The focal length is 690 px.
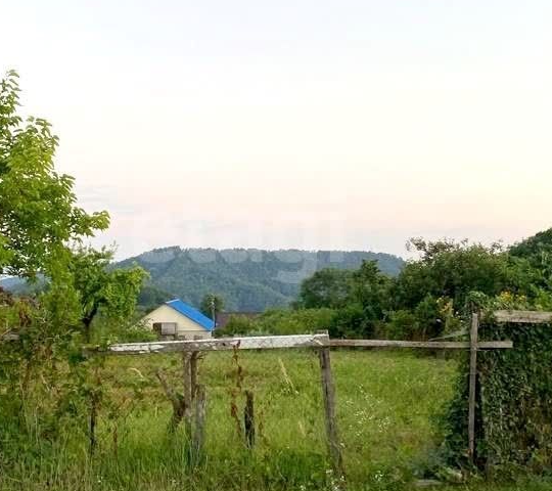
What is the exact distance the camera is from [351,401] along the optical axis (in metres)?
11.3

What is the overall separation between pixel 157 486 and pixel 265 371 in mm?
9941

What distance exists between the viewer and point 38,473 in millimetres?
5993

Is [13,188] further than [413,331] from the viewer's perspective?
No

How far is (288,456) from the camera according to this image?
21.0ft

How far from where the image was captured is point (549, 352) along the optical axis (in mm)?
7093

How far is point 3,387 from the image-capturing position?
242 inches

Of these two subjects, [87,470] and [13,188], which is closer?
[87,470]

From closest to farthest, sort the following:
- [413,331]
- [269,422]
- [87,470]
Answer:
[87,470] < [269,422] < [413,331]

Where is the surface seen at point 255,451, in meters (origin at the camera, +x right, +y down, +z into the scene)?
(-0.20, 1.91, 6.42)

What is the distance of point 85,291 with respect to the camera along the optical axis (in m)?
29.7

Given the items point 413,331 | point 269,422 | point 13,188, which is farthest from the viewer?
point 413,331

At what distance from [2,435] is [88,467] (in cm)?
82

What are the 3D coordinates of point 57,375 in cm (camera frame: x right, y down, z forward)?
(-201, 120, 627)

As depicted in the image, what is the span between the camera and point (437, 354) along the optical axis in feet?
64.8

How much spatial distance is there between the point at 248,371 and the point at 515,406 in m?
7.29

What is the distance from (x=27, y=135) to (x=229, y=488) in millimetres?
10854

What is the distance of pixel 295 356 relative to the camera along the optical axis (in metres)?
20.0

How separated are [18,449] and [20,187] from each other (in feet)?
29.1

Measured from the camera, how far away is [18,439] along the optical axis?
6076 millimetres

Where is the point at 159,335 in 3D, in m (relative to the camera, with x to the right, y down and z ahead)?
(-5.21, 4.02, 30.78)

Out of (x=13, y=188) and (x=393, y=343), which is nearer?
(x=393, y=343)

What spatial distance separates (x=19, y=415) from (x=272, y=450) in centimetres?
233
